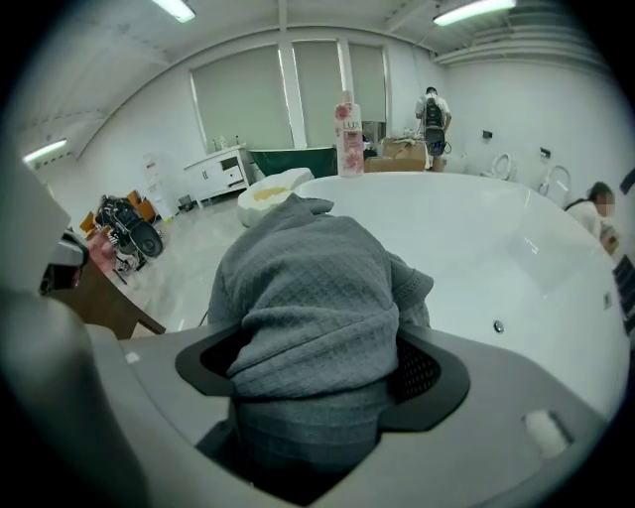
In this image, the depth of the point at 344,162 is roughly 34.7cm.
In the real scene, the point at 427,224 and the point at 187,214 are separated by 323.4cm, point to point.
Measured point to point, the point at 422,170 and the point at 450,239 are 145.6cm apart.
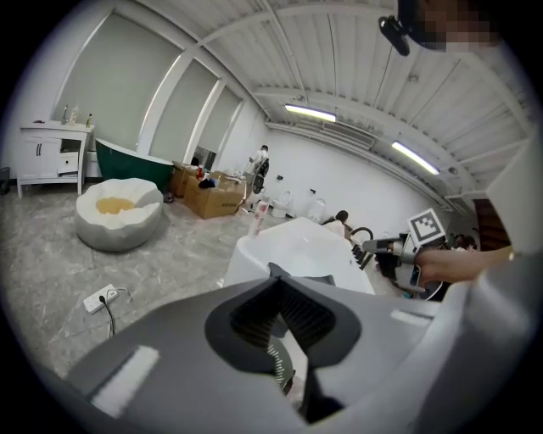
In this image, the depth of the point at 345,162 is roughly 316.8cm.
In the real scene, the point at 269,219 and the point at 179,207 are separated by 190.2cm, point to point.
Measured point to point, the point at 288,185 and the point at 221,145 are 216.6cm apart.
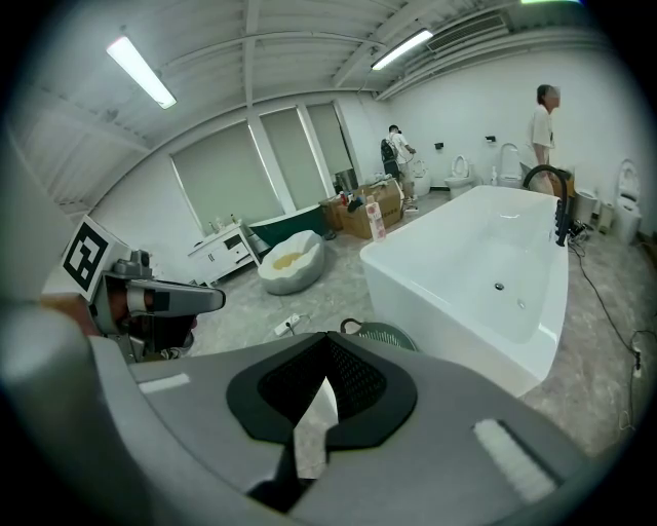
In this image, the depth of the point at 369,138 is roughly 291.1cm.
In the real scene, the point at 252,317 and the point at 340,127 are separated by 380.9cm, point to point.
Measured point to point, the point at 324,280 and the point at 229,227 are 182.1cm apart.
